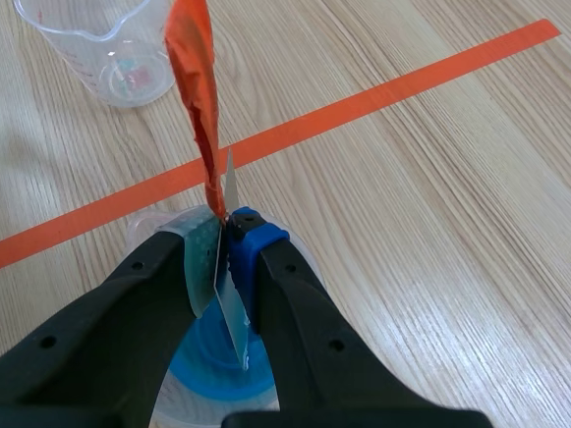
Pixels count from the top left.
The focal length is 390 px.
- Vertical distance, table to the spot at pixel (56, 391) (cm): 18.9
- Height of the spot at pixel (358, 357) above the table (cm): 18.2
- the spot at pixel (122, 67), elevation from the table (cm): 3.7
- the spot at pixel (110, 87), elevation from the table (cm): 2.5
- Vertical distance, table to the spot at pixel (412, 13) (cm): 0.0
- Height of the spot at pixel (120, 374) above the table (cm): 17.0
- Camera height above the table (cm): 25.1
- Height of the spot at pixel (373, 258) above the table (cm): 0.0
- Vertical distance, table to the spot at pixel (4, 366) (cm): 19.0
